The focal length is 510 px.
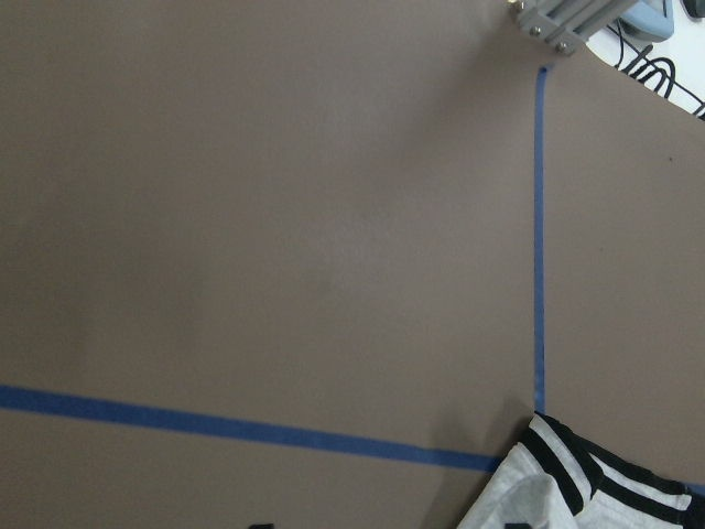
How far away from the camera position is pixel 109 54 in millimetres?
284

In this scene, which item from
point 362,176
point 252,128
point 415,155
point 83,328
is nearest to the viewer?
point 83,328

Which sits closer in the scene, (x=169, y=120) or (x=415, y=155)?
(x=169, y=120)

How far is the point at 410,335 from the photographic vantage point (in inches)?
12.85

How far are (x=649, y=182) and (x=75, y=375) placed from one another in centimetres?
50.9

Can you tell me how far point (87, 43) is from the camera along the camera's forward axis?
0.280 meters

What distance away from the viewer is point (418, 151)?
370mm

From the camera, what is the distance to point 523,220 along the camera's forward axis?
1.316 ft

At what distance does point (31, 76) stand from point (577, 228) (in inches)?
15.57

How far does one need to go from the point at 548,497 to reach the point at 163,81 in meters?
0.355

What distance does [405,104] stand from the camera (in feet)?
1.236

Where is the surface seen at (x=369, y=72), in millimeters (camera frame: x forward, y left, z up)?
(369, -12, 141)

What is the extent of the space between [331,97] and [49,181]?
0.180 meters

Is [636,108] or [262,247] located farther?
[636,108]

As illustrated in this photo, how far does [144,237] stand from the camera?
10.54 inches

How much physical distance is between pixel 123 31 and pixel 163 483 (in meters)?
0.245

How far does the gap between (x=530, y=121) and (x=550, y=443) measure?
0.855 feet

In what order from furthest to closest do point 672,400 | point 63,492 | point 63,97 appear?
point 672,400 → point 63,97 → point 63,492

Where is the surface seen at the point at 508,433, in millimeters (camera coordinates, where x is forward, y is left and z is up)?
(343, -104, -111)

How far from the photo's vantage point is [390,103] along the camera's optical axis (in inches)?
14.58

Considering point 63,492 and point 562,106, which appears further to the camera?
point 562,106

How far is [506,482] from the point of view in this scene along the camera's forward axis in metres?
0.330

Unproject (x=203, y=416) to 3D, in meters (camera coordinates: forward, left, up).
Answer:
(0.257, 0.075, -0.074)
